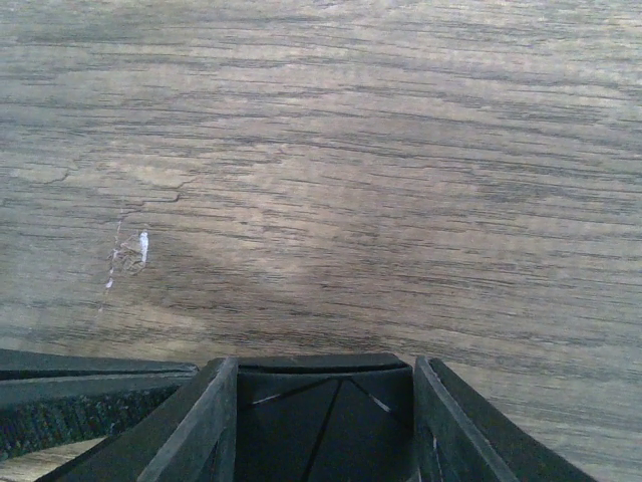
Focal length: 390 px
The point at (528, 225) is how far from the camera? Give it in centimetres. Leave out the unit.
12.8

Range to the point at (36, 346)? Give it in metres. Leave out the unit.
0.135

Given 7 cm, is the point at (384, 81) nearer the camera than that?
No

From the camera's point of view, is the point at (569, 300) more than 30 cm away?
No

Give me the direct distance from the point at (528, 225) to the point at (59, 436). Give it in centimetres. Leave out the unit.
13.7

